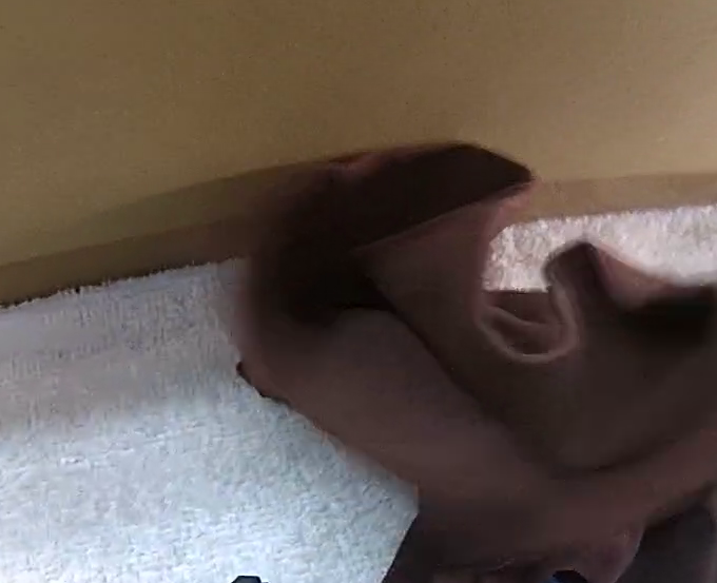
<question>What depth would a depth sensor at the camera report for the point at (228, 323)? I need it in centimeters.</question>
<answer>19.6</answer>
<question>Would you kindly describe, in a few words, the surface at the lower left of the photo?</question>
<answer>A white, fluffy, towel-like surface</answer>
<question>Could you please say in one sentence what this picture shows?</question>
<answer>A crumpled, dark brownish-maroon piece of fabric lies on a fluffy white surface in front of a plain yellowish-tan background.</answer>
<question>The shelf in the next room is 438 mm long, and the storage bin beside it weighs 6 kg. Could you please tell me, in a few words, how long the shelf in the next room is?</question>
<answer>438 mm</answer>
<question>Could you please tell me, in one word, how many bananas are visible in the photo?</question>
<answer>Zero</answer>
